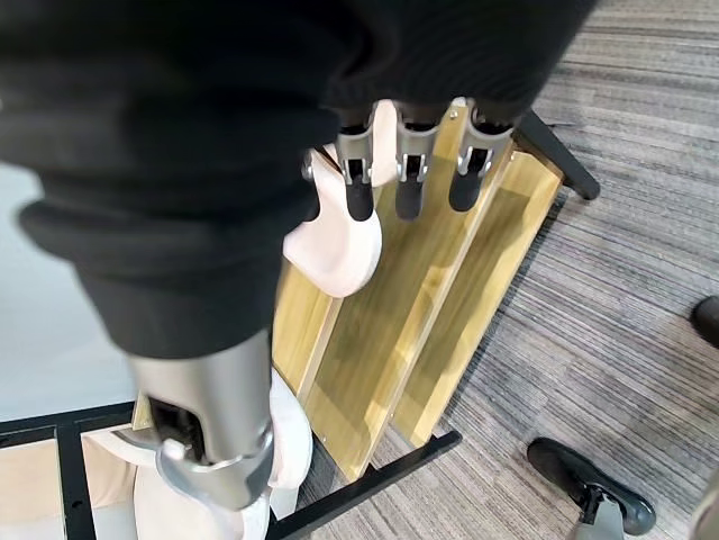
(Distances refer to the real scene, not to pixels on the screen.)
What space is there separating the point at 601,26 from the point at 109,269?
2.532ft

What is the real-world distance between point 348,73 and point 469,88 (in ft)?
0.077

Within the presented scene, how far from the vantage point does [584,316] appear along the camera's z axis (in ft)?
1.842

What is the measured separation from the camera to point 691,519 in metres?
0.464

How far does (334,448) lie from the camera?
0.547 meters

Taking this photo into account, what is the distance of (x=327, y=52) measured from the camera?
4.7 cm

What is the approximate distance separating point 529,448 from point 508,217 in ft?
1.278

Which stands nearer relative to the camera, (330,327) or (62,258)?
(62,258)

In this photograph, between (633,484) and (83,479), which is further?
(633,484)

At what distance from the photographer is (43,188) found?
44 millimetres

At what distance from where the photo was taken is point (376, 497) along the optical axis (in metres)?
0.845

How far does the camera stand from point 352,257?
10.92 inches

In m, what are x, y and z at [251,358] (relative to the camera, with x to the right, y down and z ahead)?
(-0.016, 0.012, 0.060)

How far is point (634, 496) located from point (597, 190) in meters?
0.450

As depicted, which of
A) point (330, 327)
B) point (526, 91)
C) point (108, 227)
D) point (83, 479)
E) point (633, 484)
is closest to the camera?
point (108, 227)

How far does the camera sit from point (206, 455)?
63 millimetres

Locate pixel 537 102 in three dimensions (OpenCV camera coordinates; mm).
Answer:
(337, -317, 615)

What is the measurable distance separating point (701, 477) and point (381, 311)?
479mm

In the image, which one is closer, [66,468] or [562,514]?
[66,468]

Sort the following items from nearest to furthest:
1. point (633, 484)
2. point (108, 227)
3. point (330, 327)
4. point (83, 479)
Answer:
point (108, 227) < point (330, 327) < point (83, 479) < point (633, 484)

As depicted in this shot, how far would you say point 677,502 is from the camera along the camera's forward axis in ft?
1.558

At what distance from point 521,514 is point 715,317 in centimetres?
43.0

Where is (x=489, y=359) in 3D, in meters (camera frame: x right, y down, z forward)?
(0.275, 0.138, 0.664)
